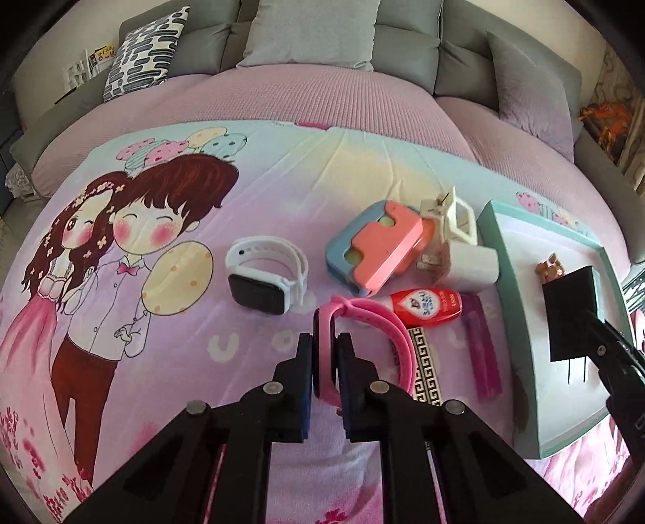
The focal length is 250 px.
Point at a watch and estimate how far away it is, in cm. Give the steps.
Pixel: (261, 290)
Edge pixels: (226, 271), (306, 278)
Size in the image = √((306 - 226)² + (278 - 271)²) = 80 px
Physical size ≈ 4.9 cm
Depth = focal length × physical size / size in the image = 250 × 4.9 / 80 = 15.3 cm
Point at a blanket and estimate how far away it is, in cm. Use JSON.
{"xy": [121, 323], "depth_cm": 14.4}
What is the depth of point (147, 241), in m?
0.181
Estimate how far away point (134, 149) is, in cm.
25.6
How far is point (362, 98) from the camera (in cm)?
37.8
